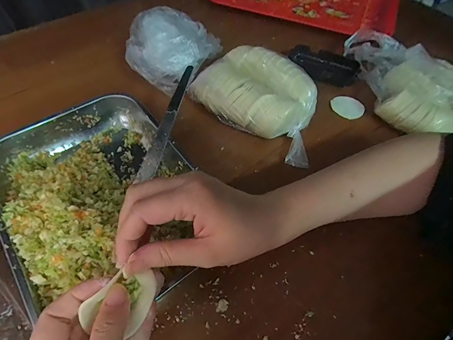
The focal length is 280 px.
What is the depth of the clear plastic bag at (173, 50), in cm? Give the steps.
Edges: (134, 17), (198, 71)
Actual size ≈ 12.6 cm
Size in the image = √((198 - 134)² + (71 - 17)²) = 84 px
Depth = focal length · actual size / size in the image = 280 · 12.6 / 84 = 42.0 cm
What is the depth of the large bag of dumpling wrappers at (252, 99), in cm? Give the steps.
Edges: (188, 88), (308, 167)
Actual size ≈ 19.5 cm
Size in the image = √((308 - 188)² + (167 - 88)²) = 144 px
Depth = focal length · actual size / size in the image = 280 · 19.5 / 144 = 37.9 cm
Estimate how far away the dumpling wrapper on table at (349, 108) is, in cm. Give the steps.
Edges: (330, 101), (363, 113)
Actual size ≈ 5.4 cm
Size in the image = √((363 - 330)² + (113 - 101)²) = 35 px
Depth = focal length · actual size / size in the image = 280 · 5.4 / 35 = 43.2 cm
